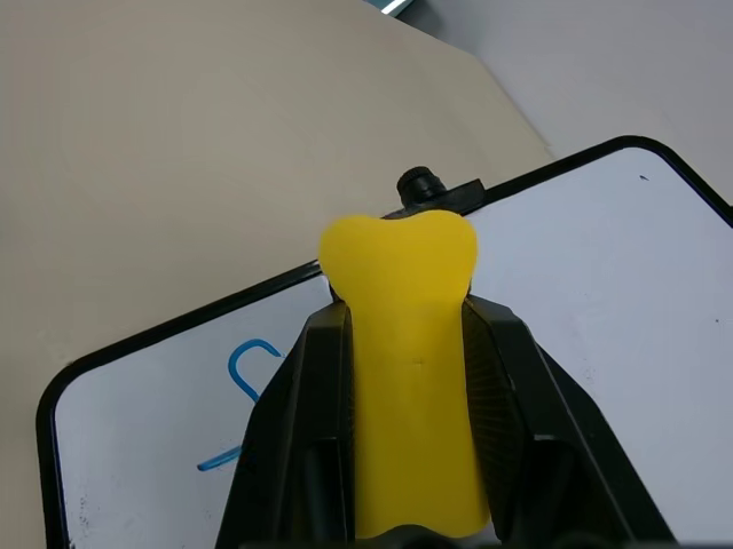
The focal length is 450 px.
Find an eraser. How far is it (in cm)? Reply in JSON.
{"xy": [406, 344], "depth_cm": 9.2}
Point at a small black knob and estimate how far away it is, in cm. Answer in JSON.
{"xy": [420, 183], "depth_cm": 13.1}
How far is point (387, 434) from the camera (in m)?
0.09
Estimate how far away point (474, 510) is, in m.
0.08
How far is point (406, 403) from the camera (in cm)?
8.7
